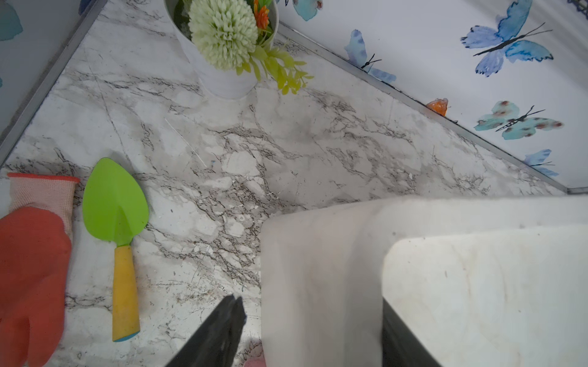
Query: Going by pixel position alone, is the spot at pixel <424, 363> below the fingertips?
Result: Yep.
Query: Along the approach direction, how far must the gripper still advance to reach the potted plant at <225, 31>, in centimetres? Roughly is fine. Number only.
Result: 17
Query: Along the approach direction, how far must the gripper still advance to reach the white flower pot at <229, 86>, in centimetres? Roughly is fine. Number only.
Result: 26
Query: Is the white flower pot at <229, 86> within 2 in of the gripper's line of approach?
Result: Nope.
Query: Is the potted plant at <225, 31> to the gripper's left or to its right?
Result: left
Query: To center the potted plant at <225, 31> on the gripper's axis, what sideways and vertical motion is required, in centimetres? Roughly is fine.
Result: 7 to the left, 12 up
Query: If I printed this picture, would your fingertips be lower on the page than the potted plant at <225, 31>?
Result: Yep.
